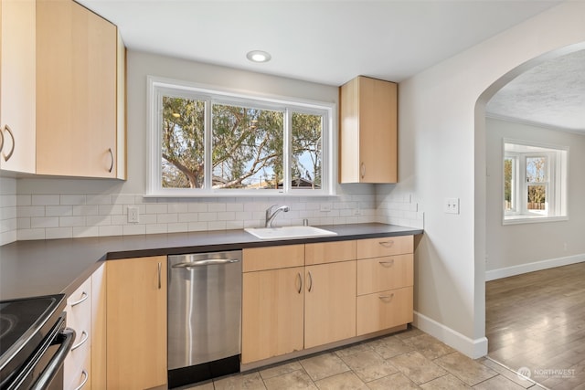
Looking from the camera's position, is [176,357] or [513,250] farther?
[513,250]

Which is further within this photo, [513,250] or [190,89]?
[513,250]

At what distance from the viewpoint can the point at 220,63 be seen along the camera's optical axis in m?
2.39

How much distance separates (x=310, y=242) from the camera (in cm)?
208

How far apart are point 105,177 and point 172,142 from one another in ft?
2.15

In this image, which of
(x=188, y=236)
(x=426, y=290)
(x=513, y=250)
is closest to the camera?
(x=188, y=236)

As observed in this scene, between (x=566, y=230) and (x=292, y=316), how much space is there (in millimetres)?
5297

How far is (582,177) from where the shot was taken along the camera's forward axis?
500cm

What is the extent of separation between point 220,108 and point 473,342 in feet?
9.00

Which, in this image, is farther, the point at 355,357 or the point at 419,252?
the point at 419,252

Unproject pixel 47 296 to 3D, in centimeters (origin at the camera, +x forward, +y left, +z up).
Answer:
(92, 78, -32)

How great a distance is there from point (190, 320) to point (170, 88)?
69.8 inches

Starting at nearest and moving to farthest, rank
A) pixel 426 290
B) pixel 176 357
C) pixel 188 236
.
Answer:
pixel 176 357 → pixel 188 236 → pixel 426 290

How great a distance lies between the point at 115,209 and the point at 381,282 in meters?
2.14

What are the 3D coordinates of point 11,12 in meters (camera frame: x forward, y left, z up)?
(1.28, 1.25, 0.81)

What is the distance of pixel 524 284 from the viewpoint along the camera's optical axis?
3.77 meters

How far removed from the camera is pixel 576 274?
13.9 feet

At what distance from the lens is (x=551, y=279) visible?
4004 millimetres

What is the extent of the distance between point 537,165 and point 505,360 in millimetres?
4048

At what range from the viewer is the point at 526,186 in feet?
15.4

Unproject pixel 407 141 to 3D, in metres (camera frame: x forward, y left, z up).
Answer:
(2.75, -1.09, 0.51)

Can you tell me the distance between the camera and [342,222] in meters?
2.97

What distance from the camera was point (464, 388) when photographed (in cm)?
178
